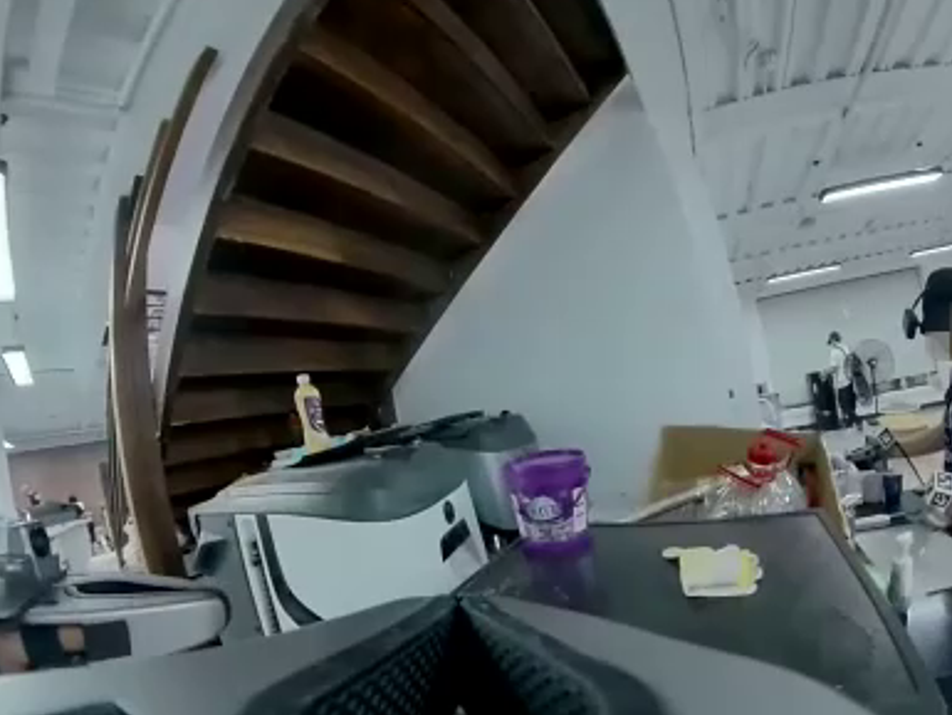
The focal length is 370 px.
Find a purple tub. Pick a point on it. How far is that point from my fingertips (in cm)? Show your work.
Where the fingertips would meet: at (436, 588), depth ≈ 10.7 cm
Purple tub: at (547, 500), depth ≈ 65.5 cm
Forward = object depth - fingertip depth = 65.5 - 10.7 = 54.8 cm
Right of the fingertips ≈ 16.6 cm
Down from the fingertips ≈ 10.6 cm
Straight-line distance = √(forward² + right² + down²) = √(54.8² + 16.6² + 10.6²) = 58.2 cm
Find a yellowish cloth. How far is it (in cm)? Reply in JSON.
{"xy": [715, 567], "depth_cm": 41.3}
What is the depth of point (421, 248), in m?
1.680
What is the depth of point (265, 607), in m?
0.707
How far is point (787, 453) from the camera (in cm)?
67.3
